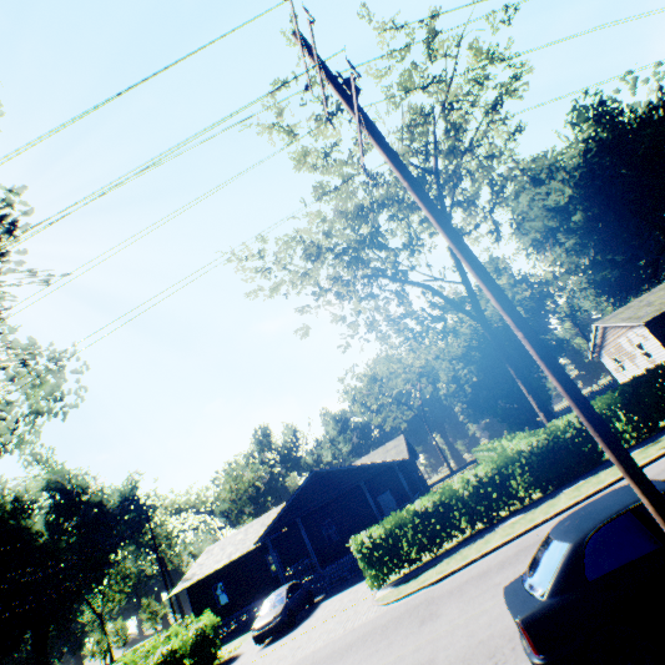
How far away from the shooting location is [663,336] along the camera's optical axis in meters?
28.3

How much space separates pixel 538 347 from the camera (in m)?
5.33

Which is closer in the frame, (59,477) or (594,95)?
(594,95)

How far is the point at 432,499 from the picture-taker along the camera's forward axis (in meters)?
17.7

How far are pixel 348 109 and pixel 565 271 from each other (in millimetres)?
65913

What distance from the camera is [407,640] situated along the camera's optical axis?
10.1m

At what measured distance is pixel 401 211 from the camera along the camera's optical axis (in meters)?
22.4

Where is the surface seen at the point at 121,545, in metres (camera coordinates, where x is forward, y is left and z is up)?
(81.67, 41.00, -41.66)

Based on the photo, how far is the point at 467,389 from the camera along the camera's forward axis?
2443 inches

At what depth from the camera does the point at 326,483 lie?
2740cm

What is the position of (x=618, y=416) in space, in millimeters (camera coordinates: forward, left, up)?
(16331, -12112, -3517)

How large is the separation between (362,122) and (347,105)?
1.89 ft

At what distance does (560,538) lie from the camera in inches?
220

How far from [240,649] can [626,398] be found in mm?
23394

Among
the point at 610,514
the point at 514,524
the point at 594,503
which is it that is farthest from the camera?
the point at 514,524

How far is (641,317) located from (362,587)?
89.3 ft

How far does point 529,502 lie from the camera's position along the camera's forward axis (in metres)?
17.0

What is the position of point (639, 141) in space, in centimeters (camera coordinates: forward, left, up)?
(4781, -3885, 2415)

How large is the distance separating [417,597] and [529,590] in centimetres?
899

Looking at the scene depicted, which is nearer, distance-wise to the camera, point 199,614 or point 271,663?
point 271,663

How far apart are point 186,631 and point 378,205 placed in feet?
82.6

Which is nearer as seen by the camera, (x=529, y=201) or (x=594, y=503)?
(x=594, y=503)

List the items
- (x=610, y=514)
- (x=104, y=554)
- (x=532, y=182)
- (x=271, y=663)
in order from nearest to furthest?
(x=610, y=514), (x=271, y=663), (x=532, y=182), (x=104, y=554)
